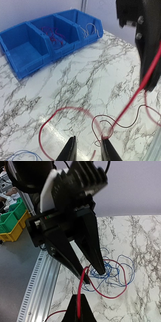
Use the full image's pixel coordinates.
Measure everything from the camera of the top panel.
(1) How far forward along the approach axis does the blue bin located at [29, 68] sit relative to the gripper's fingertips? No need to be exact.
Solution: Around 30 centimetres to go.
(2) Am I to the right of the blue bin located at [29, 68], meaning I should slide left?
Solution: yep
